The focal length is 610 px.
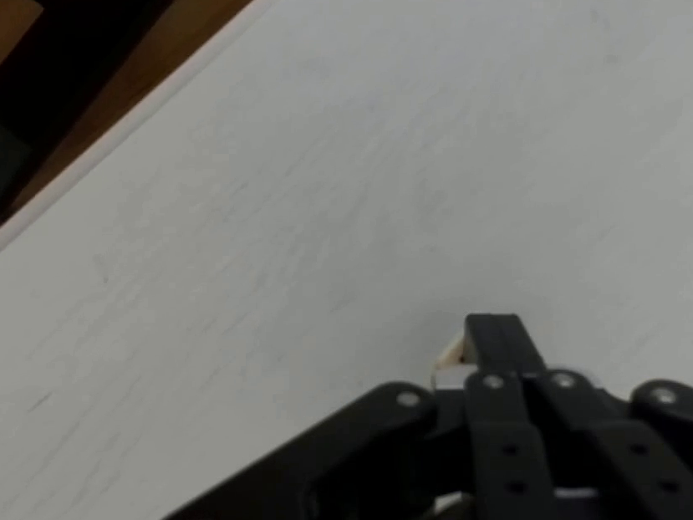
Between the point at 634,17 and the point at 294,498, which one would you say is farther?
the point at 634,17

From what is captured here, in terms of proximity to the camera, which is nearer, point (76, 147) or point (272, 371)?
point (272, 371)

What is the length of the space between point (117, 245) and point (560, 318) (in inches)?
4.92

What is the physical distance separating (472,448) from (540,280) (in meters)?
0.09

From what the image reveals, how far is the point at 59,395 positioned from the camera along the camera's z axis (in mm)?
173

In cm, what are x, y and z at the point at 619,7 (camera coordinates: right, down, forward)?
(7.4, -6.8, 16.4)

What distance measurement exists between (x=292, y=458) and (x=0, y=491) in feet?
0.39

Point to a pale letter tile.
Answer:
(449, 363)

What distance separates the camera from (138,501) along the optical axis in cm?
17.7

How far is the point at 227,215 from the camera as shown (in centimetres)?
16.9

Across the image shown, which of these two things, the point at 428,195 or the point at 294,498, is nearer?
the point at 294,498

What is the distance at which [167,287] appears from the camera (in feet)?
0.56

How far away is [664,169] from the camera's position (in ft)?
0.56

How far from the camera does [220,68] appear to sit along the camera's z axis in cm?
16.5

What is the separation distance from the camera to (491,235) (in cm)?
17.1

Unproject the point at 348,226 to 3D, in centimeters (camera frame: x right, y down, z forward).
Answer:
(0.1, -0.9, 17.0)

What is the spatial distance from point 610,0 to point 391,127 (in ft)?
0.22

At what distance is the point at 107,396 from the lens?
0.17m
